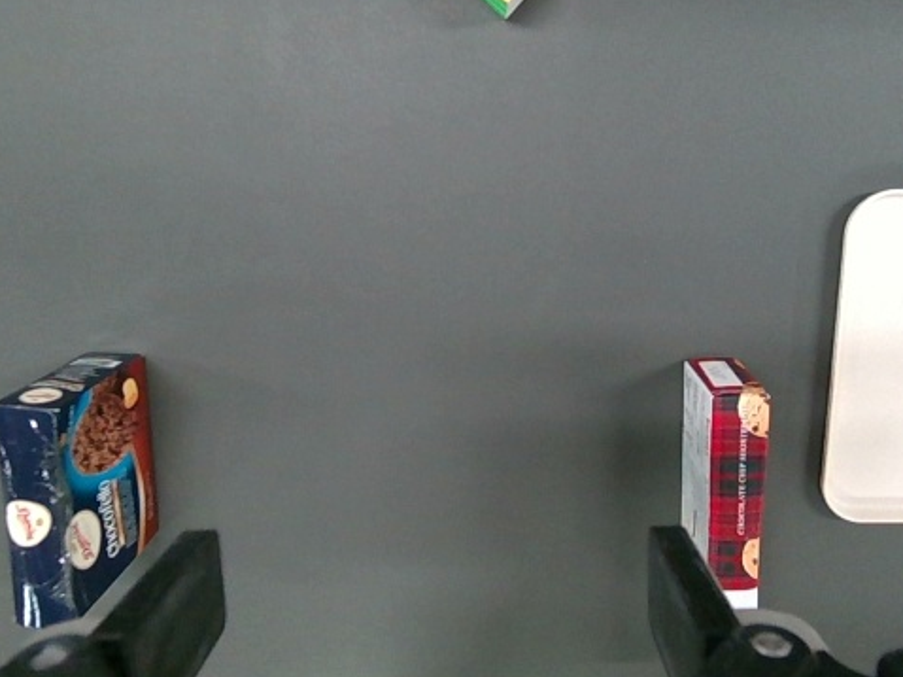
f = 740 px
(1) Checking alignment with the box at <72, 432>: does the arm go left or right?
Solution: Left
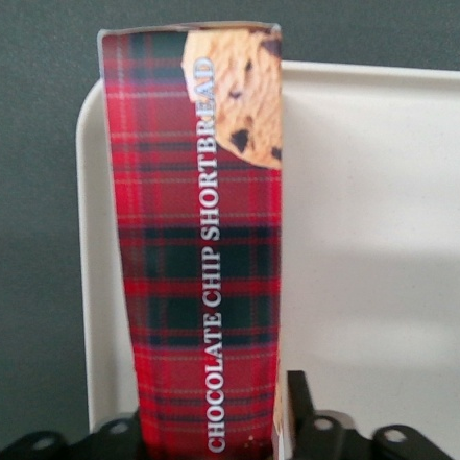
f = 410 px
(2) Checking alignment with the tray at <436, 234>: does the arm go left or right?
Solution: Right
